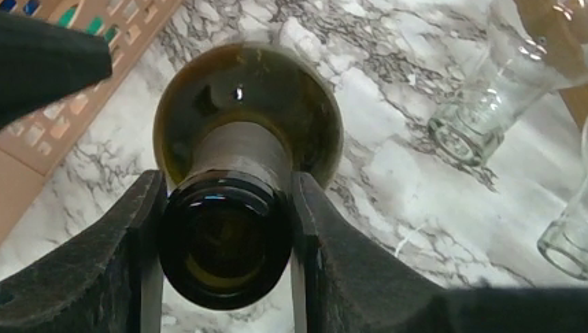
At what distance from the camera does the point at (106, 273) appear? Measure in centimetres.

Maybe 8.5cm.

Report the depth value at the point at (50, 299). Measure in centimetres.

It's 7.3cm away.

Say the depth of the point at (310, 87). Measure in centimetres.

That's 20.6cm.

Distance of the point at (484, 169) relative to the point at (295, 137)? Measure in centimetres.

The distance is about 23.5cm.

Where along the depth axis is the point at (295, 137), counting from the camera? Measure in centimetres.

20.0cm or so.

